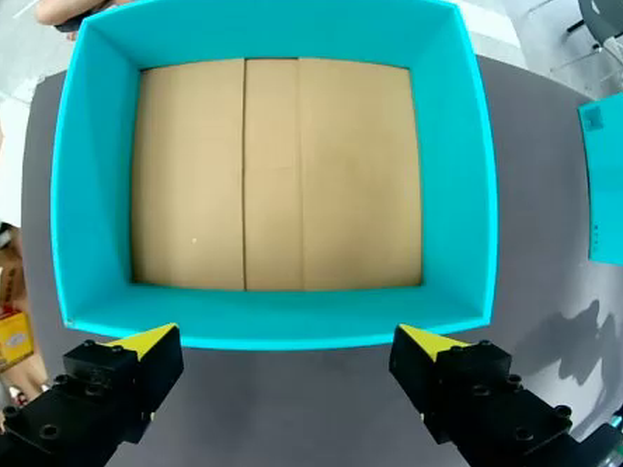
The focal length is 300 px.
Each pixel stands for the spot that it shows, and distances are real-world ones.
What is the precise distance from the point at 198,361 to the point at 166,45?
388mm

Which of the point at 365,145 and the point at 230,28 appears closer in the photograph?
the point at 230,28

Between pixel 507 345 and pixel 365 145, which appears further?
pixel 507 345

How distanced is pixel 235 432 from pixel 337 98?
470 millimetres

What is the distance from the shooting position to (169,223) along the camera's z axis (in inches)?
12.61

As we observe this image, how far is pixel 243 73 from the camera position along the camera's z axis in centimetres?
31.4

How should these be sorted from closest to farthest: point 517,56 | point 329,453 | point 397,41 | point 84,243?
point 84,243, point 397,41, point 329,453, point 517,56

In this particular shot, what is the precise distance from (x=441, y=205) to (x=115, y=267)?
367 millimetres

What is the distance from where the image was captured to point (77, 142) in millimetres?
204

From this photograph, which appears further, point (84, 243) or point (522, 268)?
point (522, 268)

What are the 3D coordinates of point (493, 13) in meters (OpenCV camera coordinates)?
(1.078, -1.220, 1.099)

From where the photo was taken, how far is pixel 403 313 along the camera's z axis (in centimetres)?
25.2

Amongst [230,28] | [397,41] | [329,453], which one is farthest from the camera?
[329,453]

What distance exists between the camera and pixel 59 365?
31.8 cm

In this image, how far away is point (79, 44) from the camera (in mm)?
172

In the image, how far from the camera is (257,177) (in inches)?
12.87

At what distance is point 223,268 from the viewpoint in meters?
0.329

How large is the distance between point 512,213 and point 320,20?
1.186 ft

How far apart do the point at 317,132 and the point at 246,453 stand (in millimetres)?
464

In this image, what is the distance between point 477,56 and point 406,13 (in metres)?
0.218

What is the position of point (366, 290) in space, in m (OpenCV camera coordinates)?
(0.065, 0.067, 0.338)

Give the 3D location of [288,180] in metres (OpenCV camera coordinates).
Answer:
(-0.026, -0.060, 0.330)

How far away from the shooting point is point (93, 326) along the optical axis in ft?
0.622
